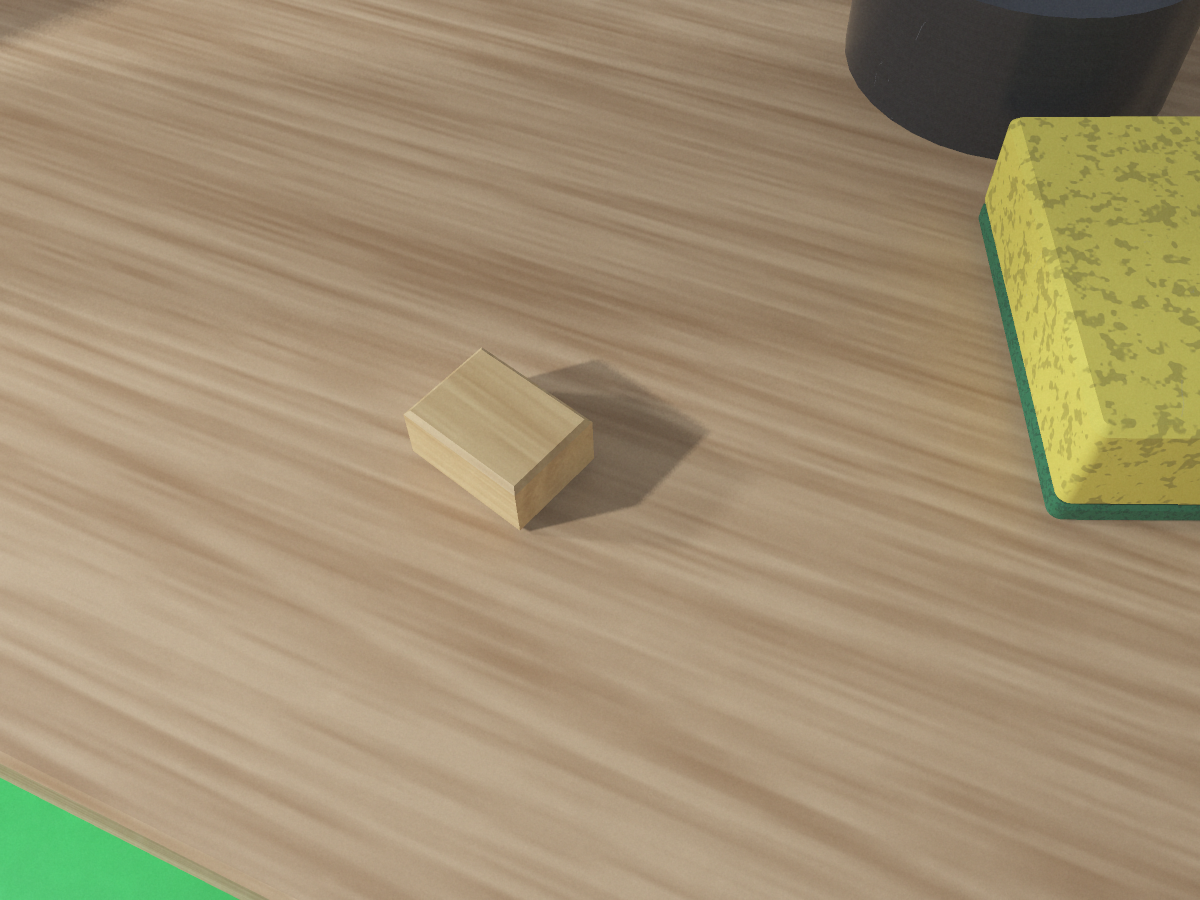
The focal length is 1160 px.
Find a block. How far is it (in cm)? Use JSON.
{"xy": [500, 437], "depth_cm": 26.5}
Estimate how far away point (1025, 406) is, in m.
0.284
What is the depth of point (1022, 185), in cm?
28.7
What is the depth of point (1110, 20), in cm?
30.0
